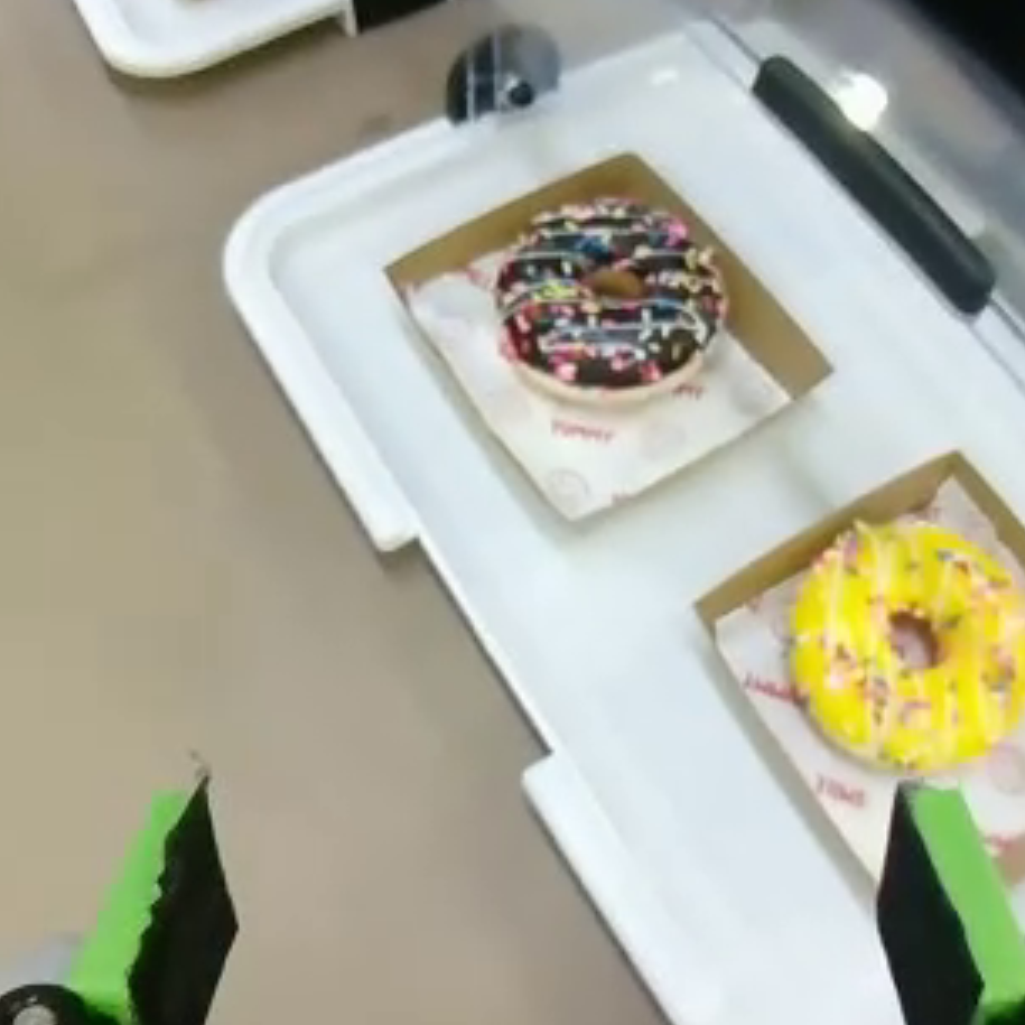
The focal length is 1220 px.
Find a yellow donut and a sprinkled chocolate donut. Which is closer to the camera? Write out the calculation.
Yellow donut: pixel (912, 630), depth ≈ 42.6 cm
Sprinkled chocolate donut: pixel (613, 304), depth ≈ 47.9 cm
Comparison: 42.6 < 47.9
Closer: yellow donut
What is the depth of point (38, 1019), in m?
0.098
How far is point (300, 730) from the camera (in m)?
0.439
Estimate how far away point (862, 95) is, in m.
0.339
